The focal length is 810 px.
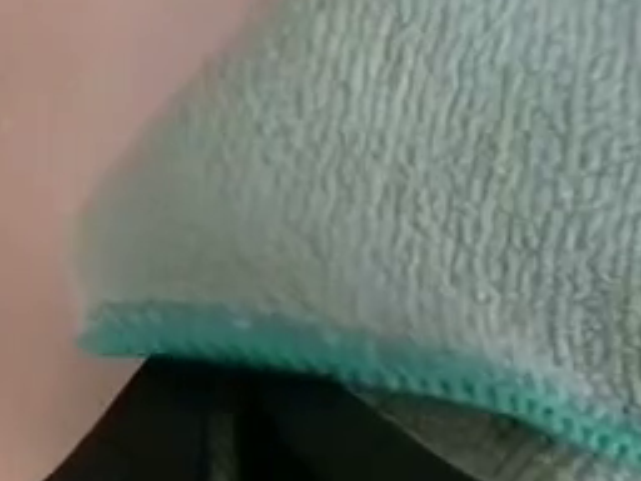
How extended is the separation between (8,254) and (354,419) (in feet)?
0.314

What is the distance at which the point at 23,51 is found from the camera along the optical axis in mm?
154

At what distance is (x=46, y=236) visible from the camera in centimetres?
15.1

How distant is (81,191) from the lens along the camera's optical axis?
0.153 m

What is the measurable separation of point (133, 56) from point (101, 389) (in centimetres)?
6.6

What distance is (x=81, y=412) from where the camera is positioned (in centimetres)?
14.9

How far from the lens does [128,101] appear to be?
157 mm

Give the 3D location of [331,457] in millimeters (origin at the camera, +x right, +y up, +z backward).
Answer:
(1, -18, -71)

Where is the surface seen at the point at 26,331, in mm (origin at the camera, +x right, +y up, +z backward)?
(-56, -18, -148)

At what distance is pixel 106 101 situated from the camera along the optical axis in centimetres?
15.6

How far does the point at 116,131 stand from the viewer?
155mm

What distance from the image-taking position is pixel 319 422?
3.05 inches

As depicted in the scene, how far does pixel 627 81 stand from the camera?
0.530 ft

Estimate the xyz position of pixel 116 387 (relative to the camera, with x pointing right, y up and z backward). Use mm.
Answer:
(-39, -28, -150)
